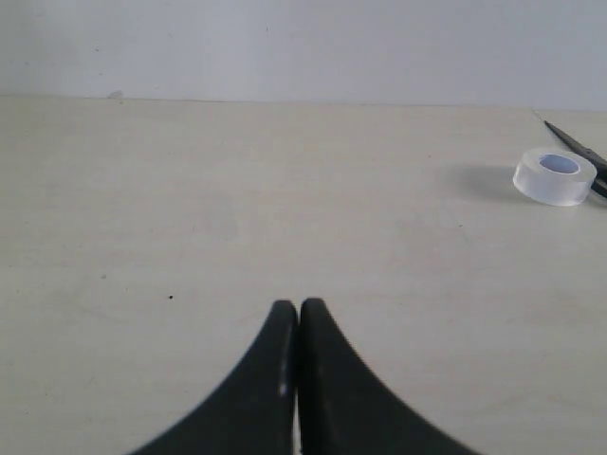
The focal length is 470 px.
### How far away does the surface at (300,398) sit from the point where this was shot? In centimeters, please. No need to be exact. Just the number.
10

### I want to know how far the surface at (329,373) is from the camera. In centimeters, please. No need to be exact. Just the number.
8

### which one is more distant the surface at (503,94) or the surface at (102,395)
surface at (503,94)

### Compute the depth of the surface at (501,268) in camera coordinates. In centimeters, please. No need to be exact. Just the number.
40

